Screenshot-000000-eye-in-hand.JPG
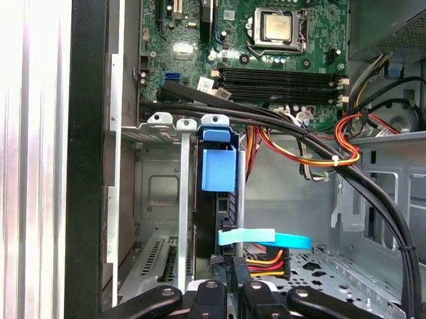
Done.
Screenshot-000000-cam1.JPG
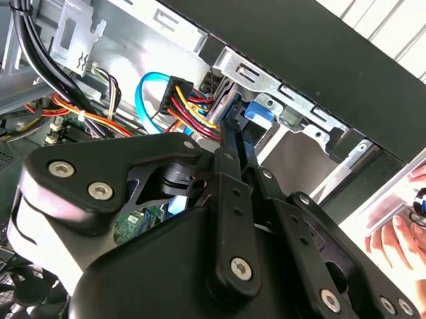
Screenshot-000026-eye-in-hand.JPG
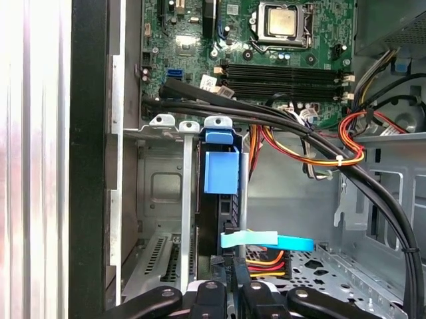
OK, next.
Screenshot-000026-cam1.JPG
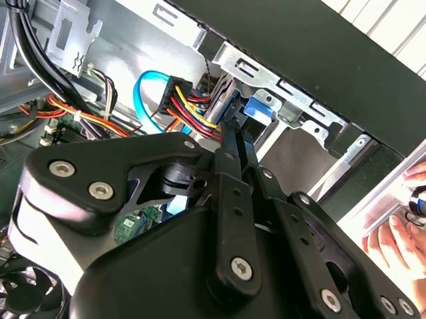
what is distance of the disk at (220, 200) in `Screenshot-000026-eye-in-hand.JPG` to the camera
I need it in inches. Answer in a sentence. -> It's about 6.7 in away.
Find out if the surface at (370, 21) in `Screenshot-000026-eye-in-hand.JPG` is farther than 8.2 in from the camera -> yes
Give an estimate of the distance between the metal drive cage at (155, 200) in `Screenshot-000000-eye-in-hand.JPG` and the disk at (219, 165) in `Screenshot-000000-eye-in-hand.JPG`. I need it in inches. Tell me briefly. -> Somewhere around 6.8 in.
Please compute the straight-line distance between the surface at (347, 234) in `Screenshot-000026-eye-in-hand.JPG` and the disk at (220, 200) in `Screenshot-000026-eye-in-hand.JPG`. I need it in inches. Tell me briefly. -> Just about 8.6 in.
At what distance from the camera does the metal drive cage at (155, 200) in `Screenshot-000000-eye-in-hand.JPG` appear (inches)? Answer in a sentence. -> That's 12.4 in.
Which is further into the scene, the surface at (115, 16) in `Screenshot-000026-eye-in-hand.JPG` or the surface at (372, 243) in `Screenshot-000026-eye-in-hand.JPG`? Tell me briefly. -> The surface at (372, 243) in `Screenshot-000026-eye-in-hand.JPG`.
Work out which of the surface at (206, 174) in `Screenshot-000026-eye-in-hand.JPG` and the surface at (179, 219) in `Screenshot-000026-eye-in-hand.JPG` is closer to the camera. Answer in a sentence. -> The nearer one is the surface at (206, 174) in `Screenshot-000026-eye-in-hand.JPG`.
